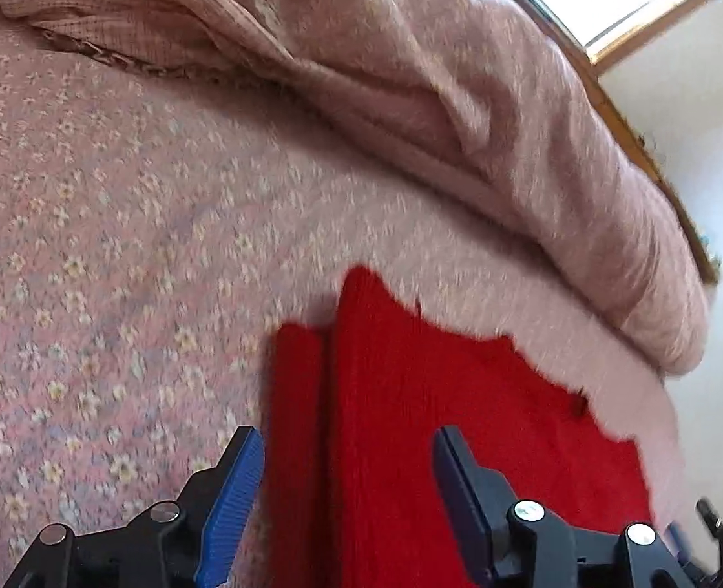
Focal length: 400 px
1. Which object lies further away from the lens, point (443, 0) or point (220, 391)?
Point (443, 0) is further away.
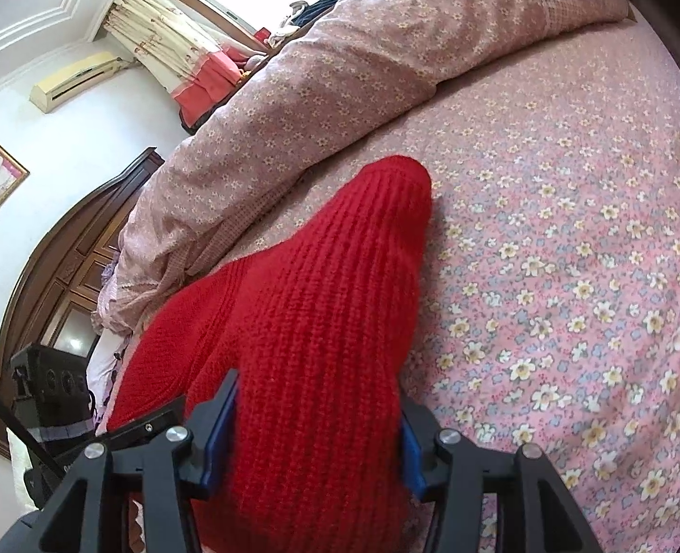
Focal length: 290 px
2. Which object lies further away from the lens, point (248, 179) or point (233, 535)?
Point (248, 179) is further away.
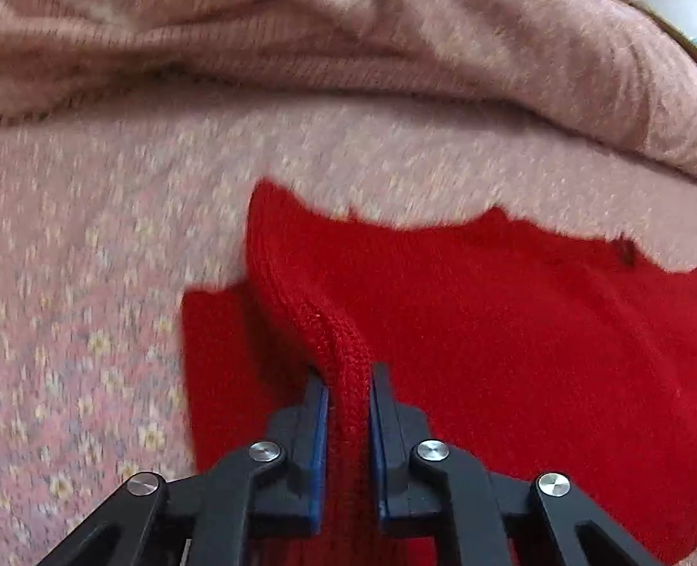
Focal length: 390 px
3. Which object lies further away from the lens, point (464, 158) or point (290, 50)?
Point (464, 158) is further away.
